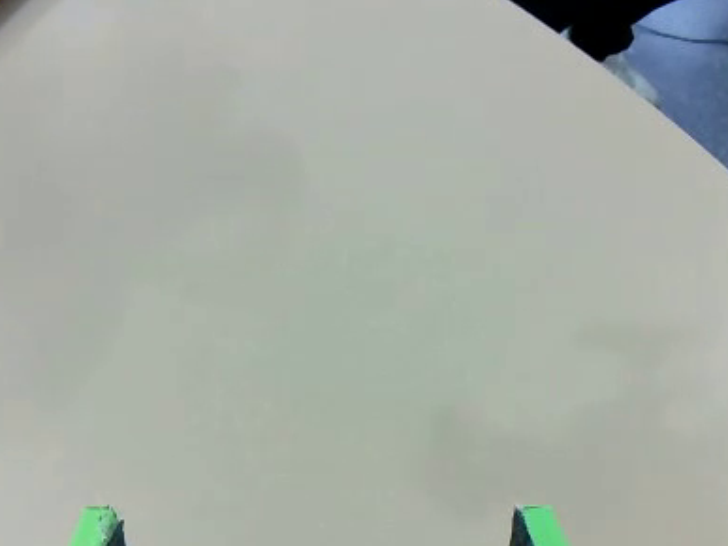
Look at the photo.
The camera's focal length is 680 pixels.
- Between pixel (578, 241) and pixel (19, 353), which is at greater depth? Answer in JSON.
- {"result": "pixel (578, 241)"}
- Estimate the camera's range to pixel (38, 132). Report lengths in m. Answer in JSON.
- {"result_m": 0.421}
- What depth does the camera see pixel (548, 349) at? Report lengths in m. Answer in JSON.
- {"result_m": 0.423}
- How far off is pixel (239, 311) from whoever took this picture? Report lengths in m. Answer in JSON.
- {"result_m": 0.406}
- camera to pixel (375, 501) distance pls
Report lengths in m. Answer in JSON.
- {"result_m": 0.383}
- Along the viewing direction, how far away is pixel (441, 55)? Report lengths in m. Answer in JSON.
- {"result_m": 0.472}
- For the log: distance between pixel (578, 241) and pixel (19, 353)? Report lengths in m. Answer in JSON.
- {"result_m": 0.372}
